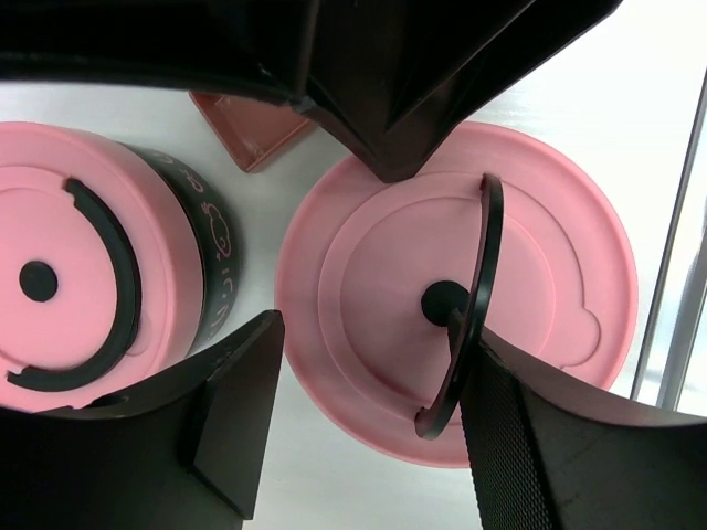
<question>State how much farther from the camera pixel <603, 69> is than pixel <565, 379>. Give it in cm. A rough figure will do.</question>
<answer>11cm.</answer>
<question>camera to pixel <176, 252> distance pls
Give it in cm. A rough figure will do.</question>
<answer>16cm.</answer>
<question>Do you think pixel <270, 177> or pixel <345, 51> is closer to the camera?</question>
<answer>Pixel <345, 51>.</answer>
